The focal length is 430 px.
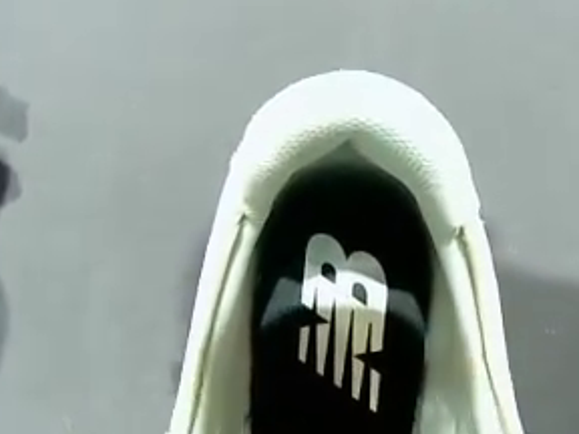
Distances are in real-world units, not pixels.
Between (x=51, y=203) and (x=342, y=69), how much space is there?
16.9 centimetres

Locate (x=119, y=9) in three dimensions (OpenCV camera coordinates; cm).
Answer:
(-11.2, -14.0, 23.8)

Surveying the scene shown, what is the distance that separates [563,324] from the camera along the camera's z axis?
6.76 inches

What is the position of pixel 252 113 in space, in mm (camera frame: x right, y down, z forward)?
(-19, -52, 209)

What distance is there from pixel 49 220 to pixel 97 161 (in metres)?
0.041

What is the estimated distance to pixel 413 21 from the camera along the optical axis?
216 mm

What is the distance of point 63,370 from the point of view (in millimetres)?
189

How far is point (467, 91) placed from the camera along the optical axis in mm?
203

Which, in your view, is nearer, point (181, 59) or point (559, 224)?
point (559, 224)

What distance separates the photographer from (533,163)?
0.629ft

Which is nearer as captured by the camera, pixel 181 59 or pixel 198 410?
pixel 198 410

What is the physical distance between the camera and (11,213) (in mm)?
213

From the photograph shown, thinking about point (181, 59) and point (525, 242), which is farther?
point (181, 59)

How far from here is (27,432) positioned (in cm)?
18.4

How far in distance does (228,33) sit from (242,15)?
0.015 meters

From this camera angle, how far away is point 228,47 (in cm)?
22.1

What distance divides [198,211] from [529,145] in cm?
16.8

